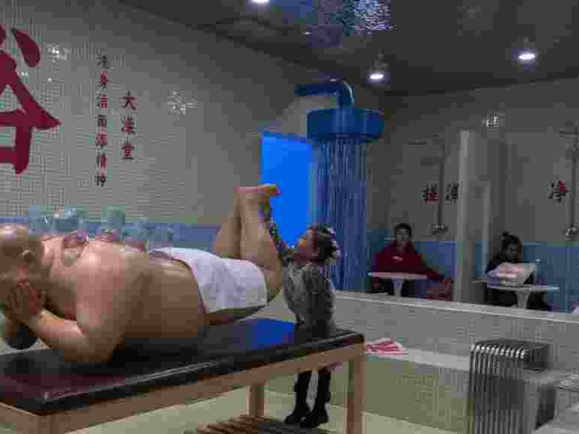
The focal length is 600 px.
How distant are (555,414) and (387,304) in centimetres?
106

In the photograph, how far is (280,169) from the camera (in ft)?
23.4

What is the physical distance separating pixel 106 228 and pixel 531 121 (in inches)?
245

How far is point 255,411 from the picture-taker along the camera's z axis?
2.96 metres

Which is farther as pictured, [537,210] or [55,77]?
[537,210]

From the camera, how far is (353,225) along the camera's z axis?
4886 millimetres

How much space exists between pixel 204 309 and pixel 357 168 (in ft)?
10.4

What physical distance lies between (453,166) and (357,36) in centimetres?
283

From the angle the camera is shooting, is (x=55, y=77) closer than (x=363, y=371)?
No

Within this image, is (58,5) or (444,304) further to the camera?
(58,5)

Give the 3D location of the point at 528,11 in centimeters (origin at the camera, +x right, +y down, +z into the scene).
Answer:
(190, -164, 480)

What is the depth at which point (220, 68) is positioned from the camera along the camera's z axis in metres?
5.66

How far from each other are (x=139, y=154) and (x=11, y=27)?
52.5 inches

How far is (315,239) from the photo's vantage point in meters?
2.52

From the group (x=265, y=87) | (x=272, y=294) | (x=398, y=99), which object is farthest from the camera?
(x=398, y=99)

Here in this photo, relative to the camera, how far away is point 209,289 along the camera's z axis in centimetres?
191

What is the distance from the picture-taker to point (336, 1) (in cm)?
460

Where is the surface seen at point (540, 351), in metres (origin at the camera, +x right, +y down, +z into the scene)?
(1.18, 0.63, 2.84)

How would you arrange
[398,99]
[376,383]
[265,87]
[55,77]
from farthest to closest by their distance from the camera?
[398,99]
[265,87]
[55,77]
[376,383]

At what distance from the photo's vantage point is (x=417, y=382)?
3.11 meters

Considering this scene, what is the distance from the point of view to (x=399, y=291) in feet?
20.1

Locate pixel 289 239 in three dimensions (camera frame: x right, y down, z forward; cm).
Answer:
(0, 27, 696)

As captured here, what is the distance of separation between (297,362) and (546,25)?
14.2 ft
